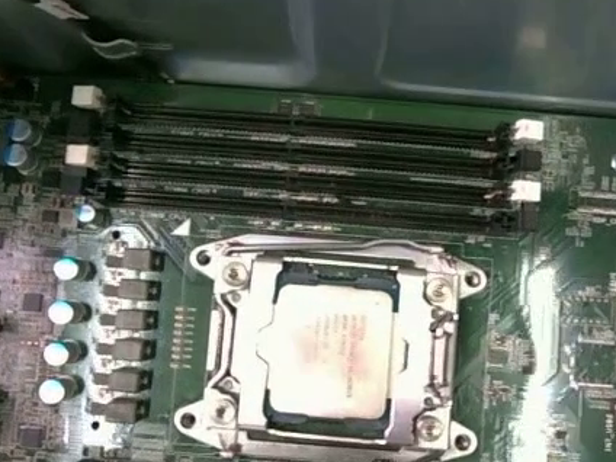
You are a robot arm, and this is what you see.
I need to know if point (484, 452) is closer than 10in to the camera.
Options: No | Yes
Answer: Yes
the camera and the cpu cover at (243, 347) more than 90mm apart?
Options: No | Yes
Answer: Yes
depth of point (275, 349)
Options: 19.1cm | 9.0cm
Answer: 19.1cm
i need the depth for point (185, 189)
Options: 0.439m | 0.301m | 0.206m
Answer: 0.206m
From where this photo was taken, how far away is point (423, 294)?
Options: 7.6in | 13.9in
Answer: 7.6in
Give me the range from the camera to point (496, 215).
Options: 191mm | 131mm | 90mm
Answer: 191mm
